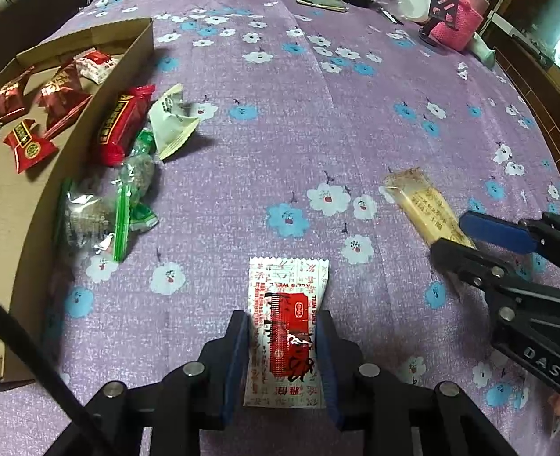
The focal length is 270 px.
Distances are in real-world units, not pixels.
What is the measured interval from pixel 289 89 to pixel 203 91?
0.07 meters

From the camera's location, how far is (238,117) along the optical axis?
180mm

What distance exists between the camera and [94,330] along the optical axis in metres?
0.11

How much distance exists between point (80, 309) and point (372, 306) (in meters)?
0.16

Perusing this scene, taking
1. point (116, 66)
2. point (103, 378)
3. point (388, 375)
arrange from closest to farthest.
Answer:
point (388, 375)
point (103, 378)
point (116, 66)

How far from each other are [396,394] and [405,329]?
8.3cm

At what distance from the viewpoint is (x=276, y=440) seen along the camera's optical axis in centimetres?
9.9

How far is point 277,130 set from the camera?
17.9 cm

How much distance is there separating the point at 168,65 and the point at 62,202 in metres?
0.16

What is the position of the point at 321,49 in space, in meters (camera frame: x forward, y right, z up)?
(0.241, 0.044, 0.191)

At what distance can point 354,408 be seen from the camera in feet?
0.20

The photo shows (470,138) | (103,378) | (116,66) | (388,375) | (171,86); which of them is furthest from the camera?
(470,138)

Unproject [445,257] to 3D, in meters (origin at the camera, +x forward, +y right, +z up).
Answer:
(0.133, 0.095, -0.015)

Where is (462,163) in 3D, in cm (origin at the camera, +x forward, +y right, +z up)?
(20.3, 16.8, 6.3)

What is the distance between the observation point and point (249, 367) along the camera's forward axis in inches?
4.34

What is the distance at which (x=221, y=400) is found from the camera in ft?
0.21

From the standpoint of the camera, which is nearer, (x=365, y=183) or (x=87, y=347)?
(x=87, y=347)

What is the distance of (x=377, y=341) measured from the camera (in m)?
0.13

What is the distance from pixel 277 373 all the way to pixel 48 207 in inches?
5.71

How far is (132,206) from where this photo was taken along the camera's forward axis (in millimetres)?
128

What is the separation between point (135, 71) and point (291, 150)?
159 millimetres

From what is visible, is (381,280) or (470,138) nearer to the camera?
(381,280)

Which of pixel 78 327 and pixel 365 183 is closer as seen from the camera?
pixel 78 327
